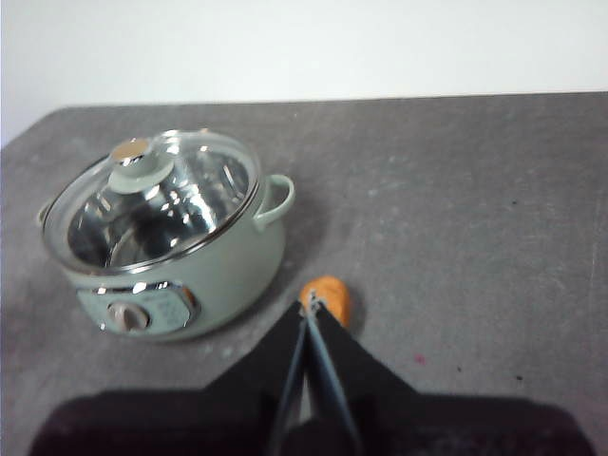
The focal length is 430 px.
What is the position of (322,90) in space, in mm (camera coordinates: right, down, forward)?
(21, -262, 825)

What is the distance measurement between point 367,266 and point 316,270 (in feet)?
0.205

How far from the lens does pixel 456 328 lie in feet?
1.451

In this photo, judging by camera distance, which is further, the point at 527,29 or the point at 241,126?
the point at 241,126

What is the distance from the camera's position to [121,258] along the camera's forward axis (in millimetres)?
527

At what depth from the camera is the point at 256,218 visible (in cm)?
44.1

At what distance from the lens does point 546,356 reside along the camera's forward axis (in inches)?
15.93

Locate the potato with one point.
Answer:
(327, 298)

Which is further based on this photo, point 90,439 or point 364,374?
point 364,374

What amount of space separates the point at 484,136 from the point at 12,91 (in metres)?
1.085

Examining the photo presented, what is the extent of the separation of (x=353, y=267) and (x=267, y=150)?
313 mm

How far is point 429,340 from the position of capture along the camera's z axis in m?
0.438

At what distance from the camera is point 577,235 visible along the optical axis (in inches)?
19.65

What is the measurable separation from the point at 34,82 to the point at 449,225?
1.005 meters

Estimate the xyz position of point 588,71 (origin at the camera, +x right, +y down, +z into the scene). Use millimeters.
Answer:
(433, -242, 670)

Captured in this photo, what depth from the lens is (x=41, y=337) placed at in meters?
0.529

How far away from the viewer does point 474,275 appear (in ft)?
1.592

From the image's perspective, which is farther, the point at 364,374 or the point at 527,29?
the point at 527,29
